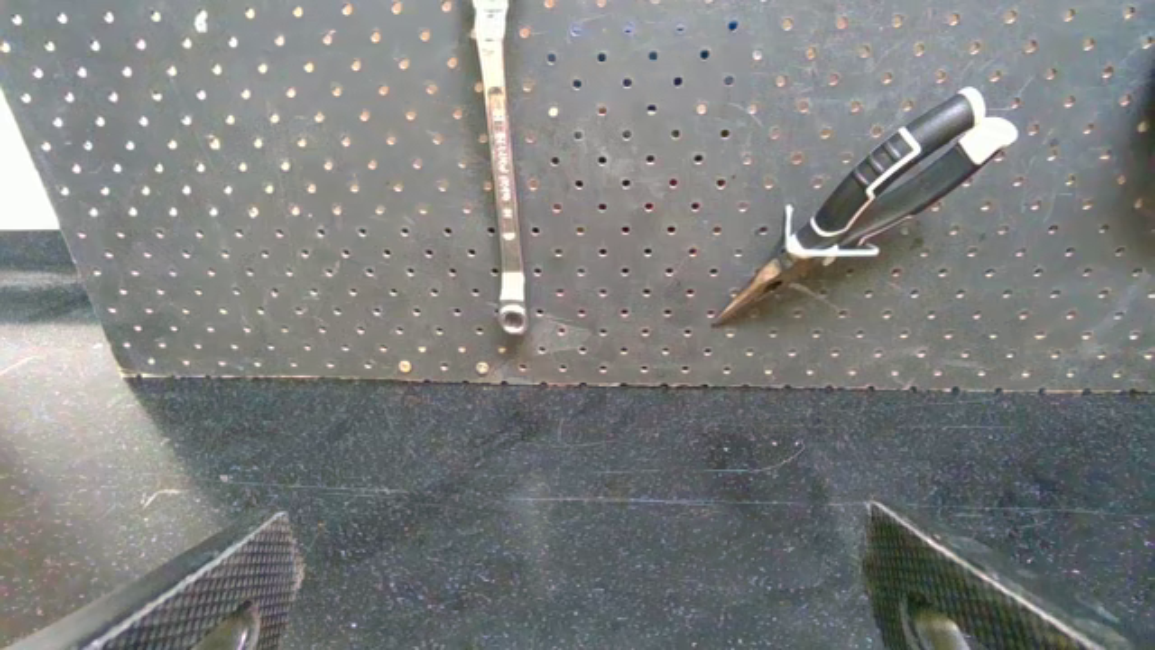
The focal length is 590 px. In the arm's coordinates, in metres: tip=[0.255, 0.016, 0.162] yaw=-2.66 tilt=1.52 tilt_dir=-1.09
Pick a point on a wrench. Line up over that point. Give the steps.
Wrench: pixel (500, 163)
Spot straight below the gripper: below the picture
Error right in the picture ≈ -0.051 m
Error up in the picture ≈ 0.254 m
Picture right, in the arm's axes = (cos(yaw), sin(yaw)) = (cos(-2.66), sin(-2.66)) = (-0.886, -0.463)
Picture up, in the arm's axes = (-sin(yaw), cos(yaw)) = (0.463, -0.886)
Move = error right × picture right + error up × picture up = -0.051 × (-0.886, -0.463) + 0.254 × (0.463, -0.886) = (0.163, -0.201) m
Target = tip + move = (0.255, 0.016) + (0.163, -0.201) = (0.418, -0.185) m
Distance to move = √(0.163² + (-0.201)²) = 0.259 m
Lined up to begin with (within 0.02 m)? 0.259 ≥ 0.02, so no
